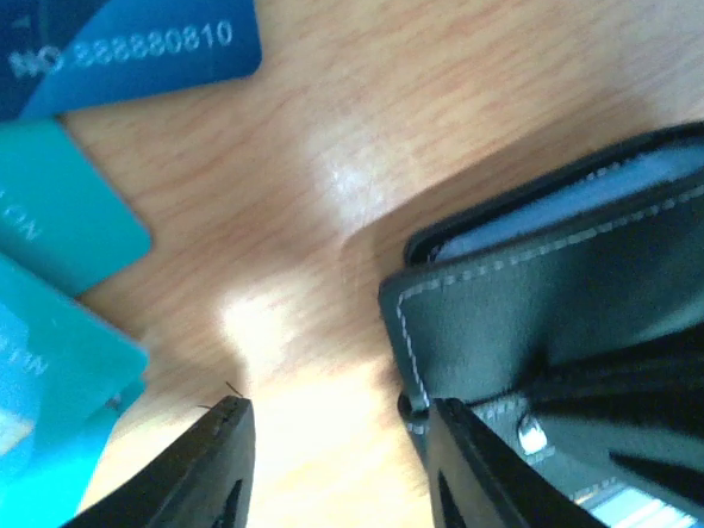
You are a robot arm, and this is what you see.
Operator: please estimate depth for the teal card near (43, 203)
Robot: About 0.065m.
Operator: The blue card near (139, 36) — depth?
Robot: About 0.058m.
Operator: How far into the scene is pixel (103, 310), counting from the camera?
Robot: About 0.079m.
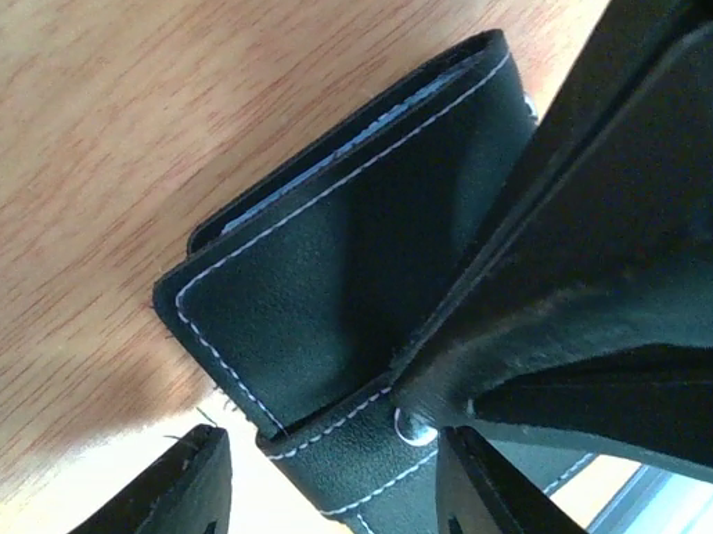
Operator: please estimate depth for the card holder near (321, 282)
Robot: About 0.094m.
Operator: Pixel (435, 291) — depth?
Robot: About 0.103m.
Operator: How far into the scene is pixel (591, 79), counting from the camera?
Robot: About 0.063m.
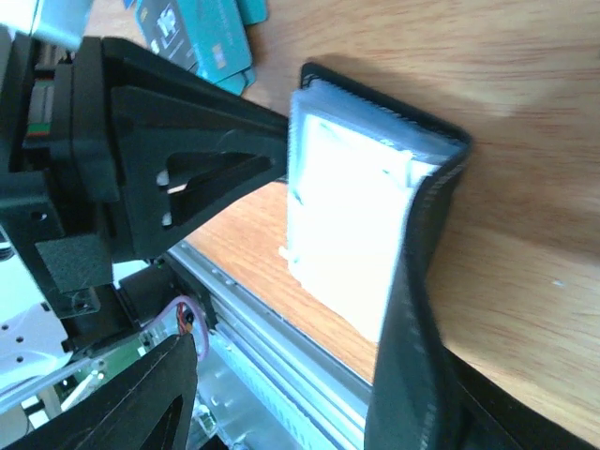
Operator: please estimate depth for pixel (547, 214)
Robot: About 0.100m.
Operator: The white insert near (337, 197) — depth?
Robot: About 0.138m.
Operator: How far into the scene is pixel (222, 99), counting from the camera?
Robot: About 0.147m.
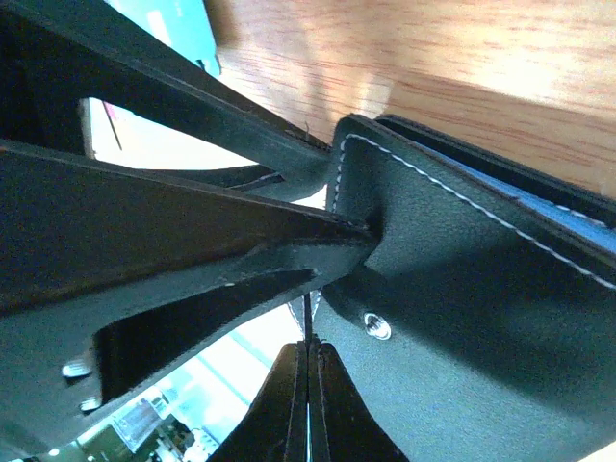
Operator: please estimate depth for pixel (306, 160)
Robot: About 0.097m.
Operator: The card holder near (481, 318) — depth?
Robot: About 0.077m.
Operator: How far into the scene is pixel (481, 228), counting from the camera?
Robot: About 0.068m.
